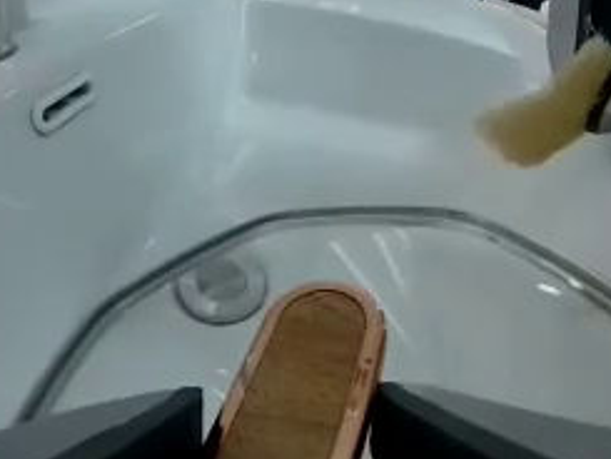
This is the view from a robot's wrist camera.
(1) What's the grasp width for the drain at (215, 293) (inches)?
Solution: About 2.6 inches.
